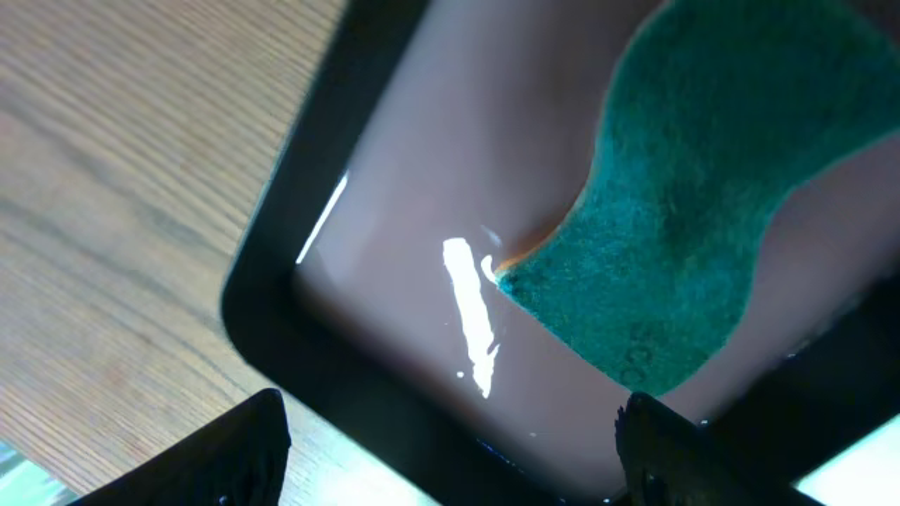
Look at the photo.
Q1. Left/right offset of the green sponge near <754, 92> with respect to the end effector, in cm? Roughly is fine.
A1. Should be 8 centimeters to the right.

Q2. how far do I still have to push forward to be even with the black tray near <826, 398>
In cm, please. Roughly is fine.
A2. 4 centimeters more.

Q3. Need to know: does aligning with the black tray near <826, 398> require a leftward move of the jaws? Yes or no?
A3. No

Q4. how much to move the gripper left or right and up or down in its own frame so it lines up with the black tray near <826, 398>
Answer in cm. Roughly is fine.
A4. The gripper should go 12 centimeters to the right and 3 centimeters down.

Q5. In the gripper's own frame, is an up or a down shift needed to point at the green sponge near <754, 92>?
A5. You'd move up.

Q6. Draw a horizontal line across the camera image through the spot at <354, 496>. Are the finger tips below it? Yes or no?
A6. No.

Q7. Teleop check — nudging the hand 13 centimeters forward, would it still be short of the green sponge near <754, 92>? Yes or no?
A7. No

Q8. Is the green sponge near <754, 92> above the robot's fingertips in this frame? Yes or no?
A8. Yes.

